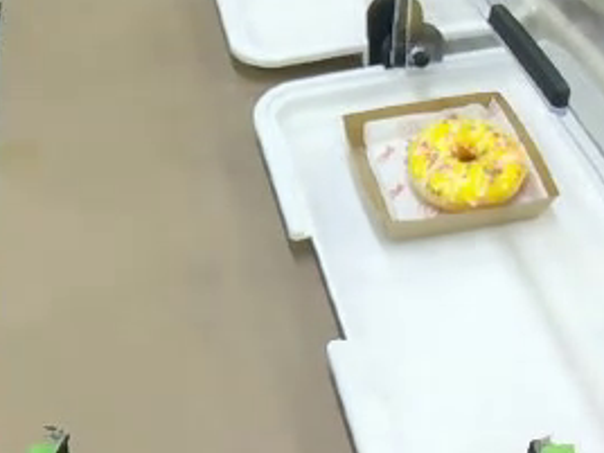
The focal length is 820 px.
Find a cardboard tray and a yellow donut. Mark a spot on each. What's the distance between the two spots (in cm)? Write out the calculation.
Cardboard tray: pixel (526, 208), depth ~ 60.1 cm
Yellow donut: pixel (467, 167), depth ~ 61.9 cm
Gap across the image ~ 5.3 cm
Depth gap = 61.9 - 60.1 = 1.8 cm
Distance = sqrt(gap across the image**2 + depth gap**2) = sqrt(5.3**2 + 1.8**2) = 5.6 cm
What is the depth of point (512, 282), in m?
0.576
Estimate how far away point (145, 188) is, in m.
0.683
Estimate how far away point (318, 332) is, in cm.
56.8
